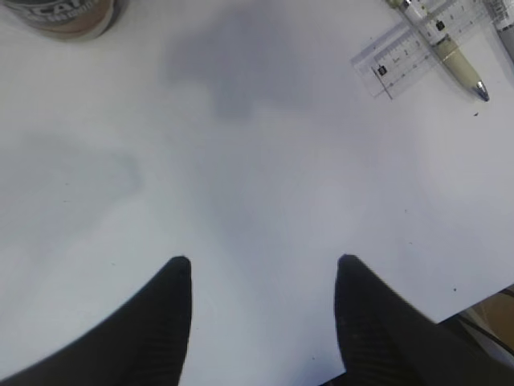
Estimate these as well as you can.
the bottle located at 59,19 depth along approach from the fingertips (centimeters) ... 10.0
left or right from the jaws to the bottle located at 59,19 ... left
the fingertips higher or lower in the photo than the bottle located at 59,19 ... lower
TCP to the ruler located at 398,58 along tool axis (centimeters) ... 17.6
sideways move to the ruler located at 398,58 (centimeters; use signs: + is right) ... 9.1
